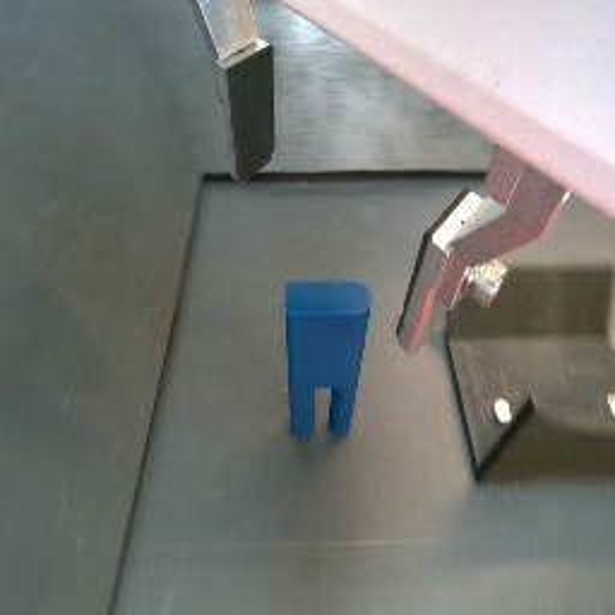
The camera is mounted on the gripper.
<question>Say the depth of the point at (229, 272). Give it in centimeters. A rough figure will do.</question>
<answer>31 centimeters.</answer>
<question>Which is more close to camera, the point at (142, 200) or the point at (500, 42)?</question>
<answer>The point at (500, 42).</answer>
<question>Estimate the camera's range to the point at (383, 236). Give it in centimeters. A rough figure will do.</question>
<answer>33 centimeters.</answer>
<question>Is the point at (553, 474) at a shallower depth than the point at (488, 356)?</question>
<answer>Yes.</answer>
